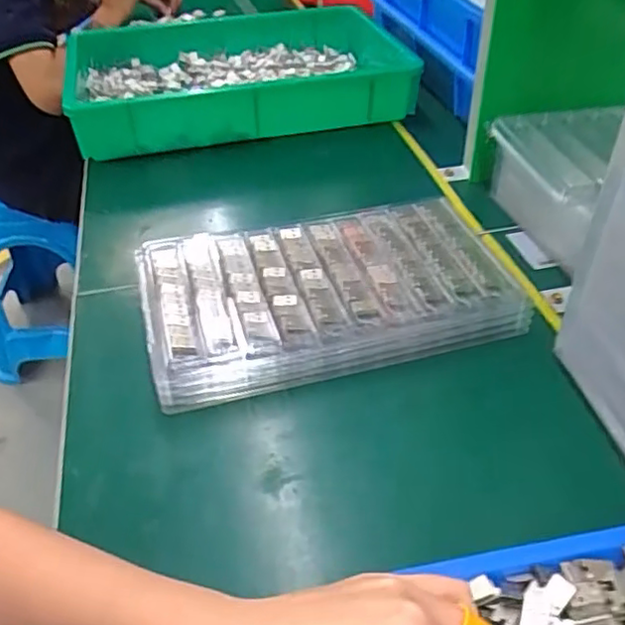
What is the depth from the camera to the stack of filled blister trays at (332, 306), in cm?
54.4
